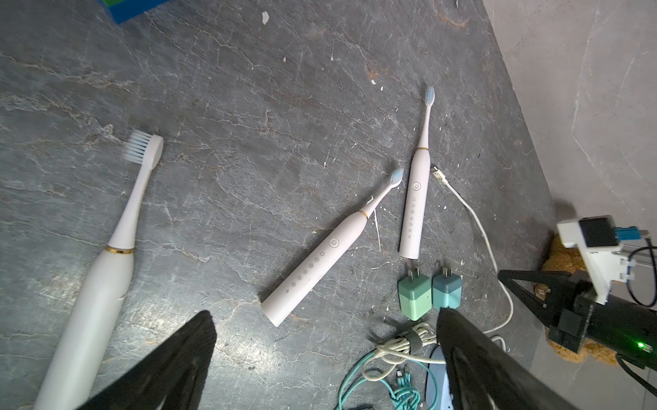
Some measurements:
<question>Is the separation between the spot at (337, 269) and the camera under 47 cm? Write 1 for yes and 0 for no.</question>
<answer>1</answer>
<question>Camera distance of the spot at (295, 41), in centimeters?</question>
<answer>22.0 cm.</answer>
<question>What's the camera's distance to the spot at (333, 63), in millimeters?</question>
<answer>The camera is 242 mm from the spot at (333, 63).</answer>
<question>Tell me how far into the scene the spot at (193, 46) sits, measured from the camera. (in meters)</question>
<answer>Roughly 0.178 m from the viewpoint.</answer>
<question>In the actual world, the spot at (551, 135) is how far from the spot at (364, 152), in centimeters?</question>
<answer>Estimated: 51.6 cm.</answer>
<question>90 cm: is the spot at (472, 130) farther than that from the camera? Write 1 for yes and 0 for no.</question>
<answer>0</answer>
